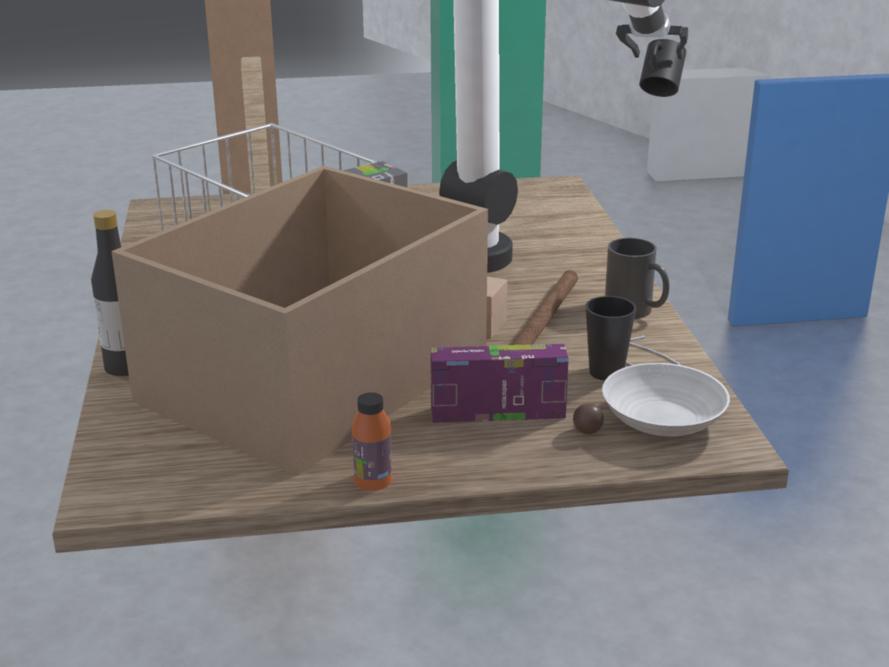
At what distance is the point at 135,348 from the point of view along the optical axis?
1.593 metres

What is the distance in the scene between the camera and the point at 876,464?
2980 millimetres

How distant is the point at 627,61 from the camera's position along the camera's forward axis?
5204mm

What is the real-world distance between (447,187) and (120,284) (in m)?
0.625

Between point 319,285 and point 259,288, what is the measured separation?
13.3 cm

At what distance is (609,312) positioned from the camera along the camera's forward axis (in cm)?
170.1

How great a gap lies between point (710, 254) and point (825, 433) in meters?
1.139

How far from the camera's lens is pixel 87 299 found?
12.564 ft

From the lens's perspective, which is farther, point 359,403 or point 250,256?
point 250,256

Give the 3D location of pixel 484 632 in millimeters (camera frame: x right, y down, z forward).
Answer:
(81, 598, 2445)

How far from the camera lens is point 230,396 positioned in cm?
150.5

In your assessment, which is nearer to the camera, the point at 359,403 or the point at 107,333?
the point at 359,403

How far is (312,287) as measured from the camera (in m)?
1.870

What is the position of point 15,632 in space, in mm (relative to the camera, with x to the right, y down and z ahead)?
(-860, 599, 2451)

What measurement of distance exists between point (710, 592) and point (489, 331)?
1.049 m

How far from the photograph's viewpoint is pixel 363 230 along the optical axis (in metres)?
1.815

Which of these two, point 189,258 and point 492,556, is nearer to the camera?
point 189,258

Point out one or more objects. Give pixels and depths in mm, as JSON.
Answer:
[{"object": "cup", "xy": [608, 333], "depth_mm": 1649}, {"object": "mug", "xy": [661, 68], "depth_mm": 2321}]
